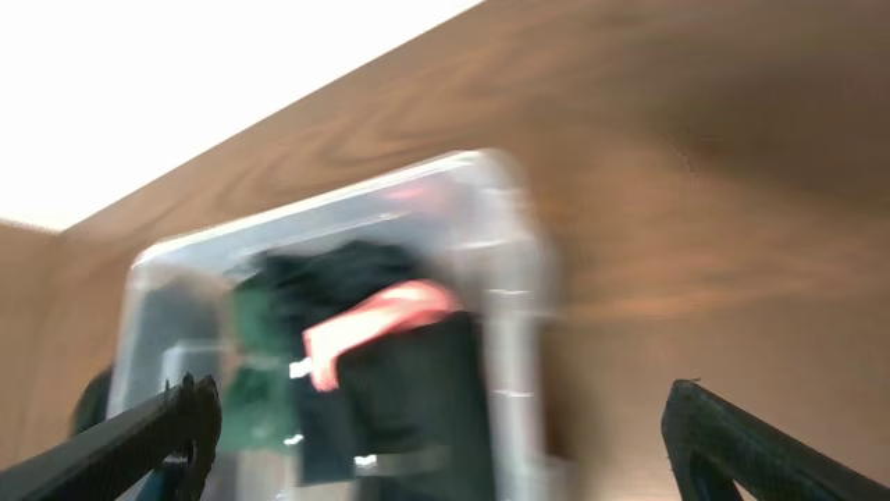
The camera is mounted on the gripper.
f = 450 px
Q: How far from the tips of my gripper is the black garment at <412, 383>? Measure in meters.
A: 0.200
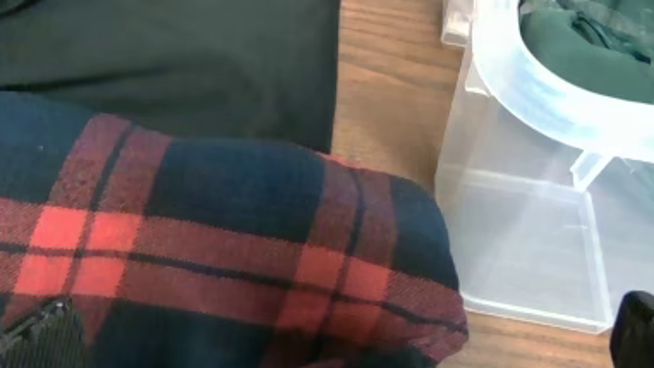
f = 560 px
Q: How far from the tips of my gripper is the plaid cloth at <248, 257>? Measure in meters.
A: 0.085
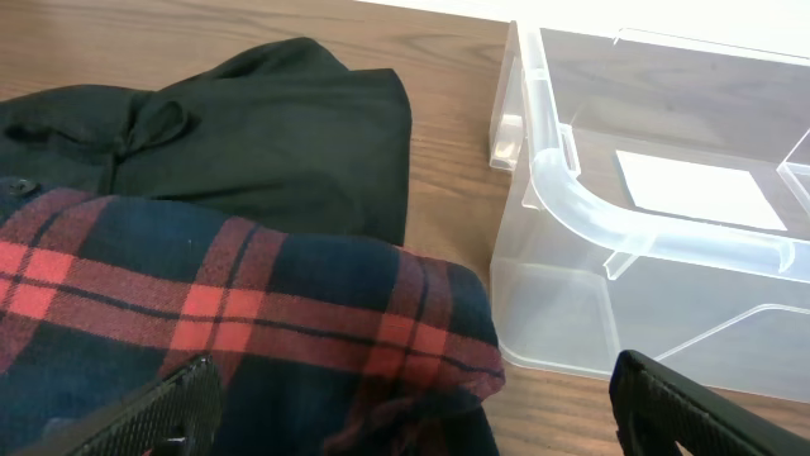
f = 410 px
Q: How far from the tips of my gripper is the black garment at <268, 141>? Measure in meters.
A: 0.196
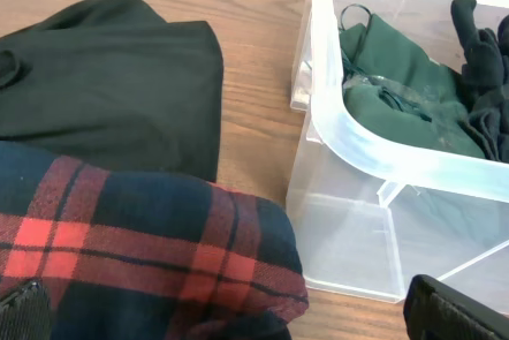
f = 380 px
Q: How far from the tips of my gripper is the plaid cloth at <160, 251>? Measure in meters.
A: 0.081
